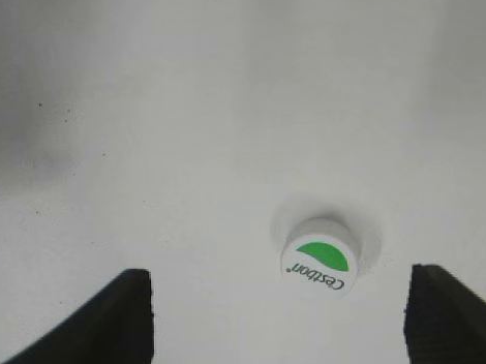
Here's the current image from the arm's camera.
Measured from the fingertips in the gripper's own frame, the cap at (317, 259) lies 0.6 in right, 1.0 in down and 2.4 in forward.
